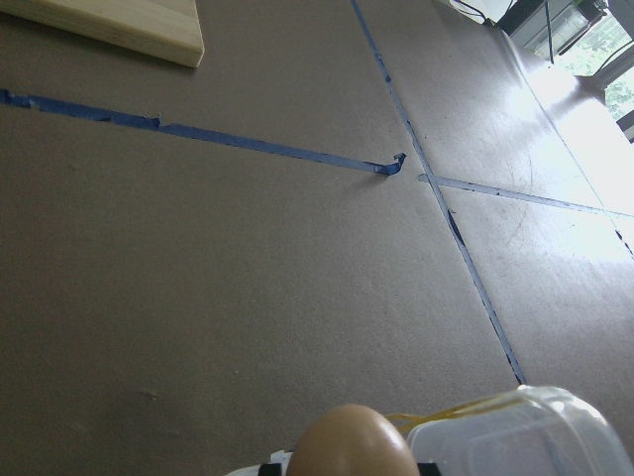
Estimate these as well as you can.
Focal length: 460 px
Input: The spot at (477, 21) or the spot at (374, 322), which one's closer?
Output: The spot at (374, 322) is closer to the camera.
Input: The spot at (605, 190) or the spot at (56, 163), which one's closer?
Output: The spot at (56, 163) is closer to the camera.
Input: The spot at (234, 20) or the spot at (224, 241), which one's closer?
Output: The spot at (224, 241) is closer to the camera.
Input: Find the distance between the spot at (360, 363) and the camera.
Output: Close to 28.7 cm.
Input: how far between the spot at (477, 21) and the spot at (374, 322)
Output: Best guess: 80.5 cm.
